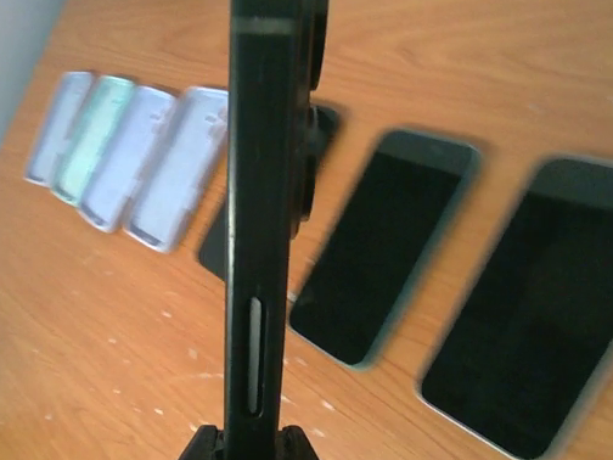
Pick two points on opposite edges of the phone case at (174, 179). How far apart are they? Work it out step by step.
Physical span: about 15.5 cm
Opposite edges: (145, 243), (217, 89)
Span in pixels = sqrt((217 - 145)^2 + (243 - 89)^2) = 170 px
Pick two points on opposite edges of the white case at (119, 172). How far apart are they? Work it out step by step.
Physical span: about 15.3 cm
Opposite edges: (94, 224), (160, 91)
Span in pixels = sqrt((160 - 94)^2 + (224 - 91)^2) = 148 px
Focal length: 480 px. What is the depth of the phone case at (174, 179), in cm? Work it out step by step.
Distance from the camera = focal length * physical span / span in pixels = 480 * 15.5 / 170 = 43.8 cm
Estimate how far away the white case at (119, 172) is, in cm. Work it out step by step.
Distance from the camera = focal length * physical span / span in pixels = 480 * 15.3 / 148 = 49.6 cm
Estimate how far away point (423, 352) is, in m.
0.267
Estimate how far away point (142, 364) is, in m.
0.408
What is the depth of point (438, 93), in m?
0.301
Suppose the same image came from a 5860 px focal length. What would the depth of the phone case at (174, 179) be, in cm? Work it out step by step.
Distance from the camera = focal length * physical span / span in pixels = 5860 * 15.5 / 170 = 534.3 cm
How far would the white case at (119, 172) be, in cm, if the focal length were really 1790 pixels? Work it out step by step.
Distance from the camera = focal length * physical span / span in pixels = 1790 * 15.3 / 148 = 185.0 cm
